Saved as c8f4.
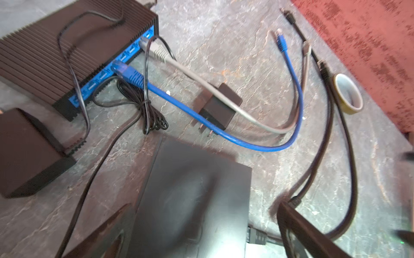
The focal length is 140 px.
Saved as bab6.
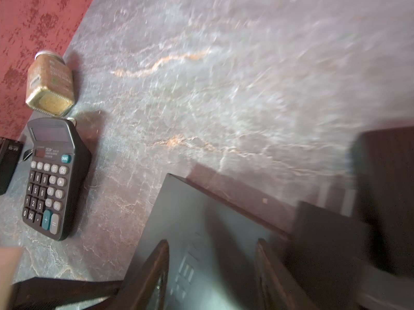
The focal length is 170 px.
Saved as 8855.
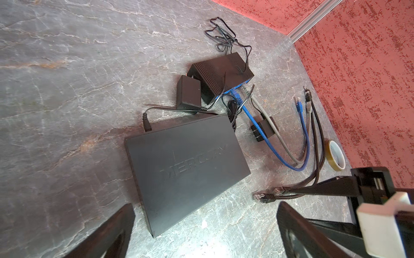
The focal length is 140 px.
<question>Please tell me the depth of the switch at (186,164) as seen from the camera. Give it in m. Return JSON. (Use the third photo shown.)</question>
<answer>{"estimate_m": 0.185}</answer>
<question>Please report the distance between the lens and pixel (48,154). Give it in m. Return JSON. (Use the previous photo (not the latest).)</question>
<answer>{"estimate_m": 0.251}</answer>
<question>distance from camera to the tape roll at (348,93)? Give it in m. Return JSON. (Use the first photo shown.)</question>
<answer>{"estimate_m": 0.329}</answer>
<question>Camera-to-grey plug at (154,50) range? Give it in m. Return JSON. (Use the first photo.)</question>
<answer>{"estimate_m": 0.165}</answer>
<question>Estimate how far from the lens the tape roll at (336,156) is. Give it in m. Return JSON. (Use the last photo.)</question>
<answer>{"estimate_m": 0.459}</answer>
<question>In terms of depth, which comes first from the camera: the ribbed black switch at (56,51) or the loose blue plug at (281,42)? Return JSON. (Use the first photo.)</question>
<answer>{"estimate": "ribbed black switch"}</answer>
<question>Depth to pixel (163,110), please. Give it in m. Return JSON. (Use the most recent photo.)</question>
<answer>{"estimate_m": 0.204}</answer>
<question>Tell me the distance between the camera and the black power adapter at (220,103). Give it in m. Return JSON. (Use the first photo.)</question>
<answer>{"estimate_m": 0.172}</answer>
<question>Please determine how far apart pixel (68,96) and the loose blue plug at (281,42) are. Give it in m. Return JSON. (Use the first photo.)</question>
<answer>{"estimate_m": 0.345}</answer>
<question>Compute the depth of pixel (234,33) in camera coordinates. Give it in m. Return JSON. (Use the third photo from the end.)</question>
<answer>{"estimate_m": 0.265}</answer>
